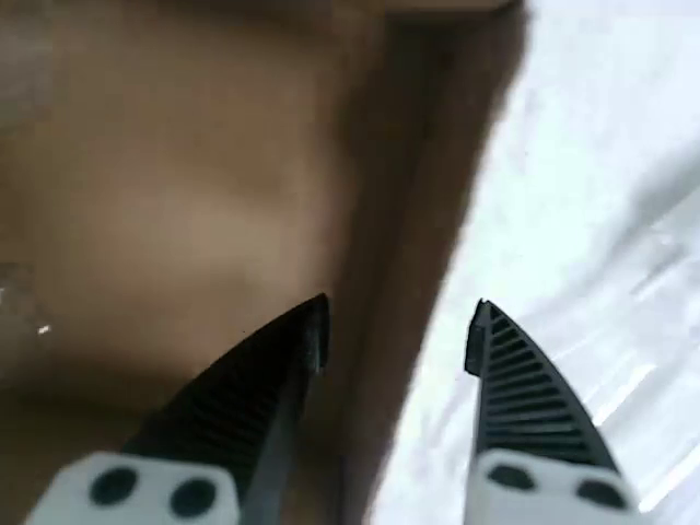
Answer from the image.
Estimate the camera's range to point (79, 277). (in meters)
0.184m
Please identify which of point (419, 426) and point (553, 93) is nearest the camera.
point (553, 93)
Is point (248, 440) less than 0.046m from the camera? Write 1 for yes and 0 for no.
0
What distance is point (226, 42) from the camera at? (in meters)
0.159m
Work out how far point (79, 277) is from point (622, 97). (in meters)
0.197m
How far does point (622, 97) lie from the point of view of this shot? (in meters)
0.155m
